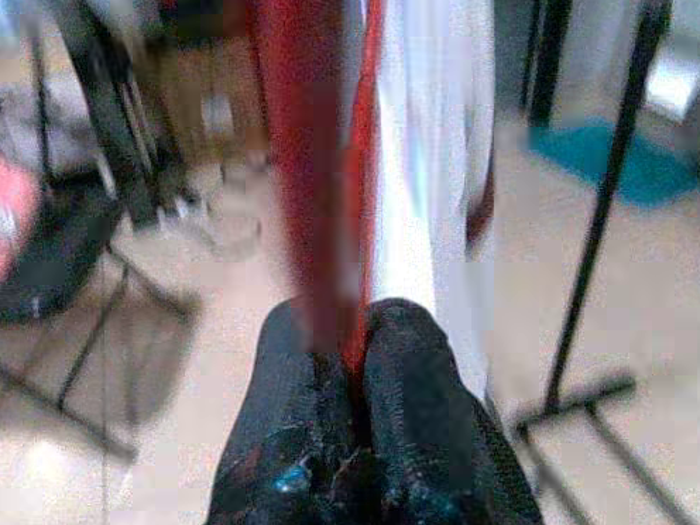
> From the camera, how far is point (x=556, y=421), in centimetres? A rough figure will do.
101
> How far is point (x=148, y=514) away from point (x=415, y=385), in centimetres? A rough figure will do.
107
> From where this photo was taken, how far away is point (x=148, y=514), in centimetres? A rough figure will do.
98
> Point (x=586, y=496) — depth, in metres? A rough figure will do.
0.91
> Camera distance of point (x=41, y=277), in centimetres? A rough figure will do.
85
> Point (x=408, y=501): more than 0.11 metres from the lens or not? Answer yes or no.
No
